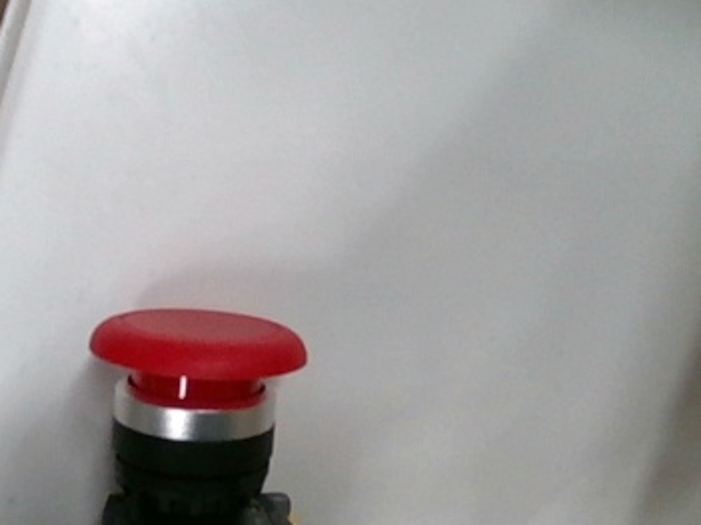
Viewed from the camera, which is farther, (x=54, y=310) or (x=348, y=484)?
(x=348, y=484)

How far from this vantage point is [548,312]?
7.00 inches

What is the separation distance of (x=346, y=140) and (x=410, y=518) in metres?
0.084

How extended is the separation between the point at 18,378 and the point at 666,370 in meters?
0.144

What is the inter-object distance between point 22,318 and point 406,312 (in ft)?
0.261

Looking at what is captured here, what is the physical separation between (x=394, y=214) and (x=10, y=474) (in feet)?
0.314

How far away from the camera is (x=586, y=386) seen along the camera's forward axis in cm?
18.2

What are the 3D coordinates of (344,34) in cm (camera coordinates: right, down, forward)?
(-0.2, -4.6, 16.1)

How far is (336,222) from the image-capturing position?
0.163 m

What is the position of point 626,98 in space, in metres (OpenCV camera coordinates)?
(0.060, -0.035, 0.179)

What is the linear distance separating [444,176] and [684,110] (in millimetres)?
58

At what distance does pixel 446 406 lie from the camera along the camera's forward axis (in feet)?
0.568

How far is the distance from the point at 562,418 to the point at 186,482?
3.70 inches

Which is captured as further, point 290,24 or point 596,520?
point 596,520

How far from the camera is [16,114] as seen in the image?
144 mm

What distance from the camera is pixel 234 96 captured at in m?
0.156

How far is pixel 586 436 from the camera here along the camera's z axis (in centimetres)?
18.3

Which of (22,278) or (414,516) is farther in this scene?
(414,516)

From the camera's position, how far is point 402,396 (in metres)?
0.170

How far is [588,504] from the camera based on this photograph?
0.185 meters

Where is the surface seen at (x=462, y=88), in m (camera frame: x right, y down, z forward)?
(0.023, -0.036, 0.169)
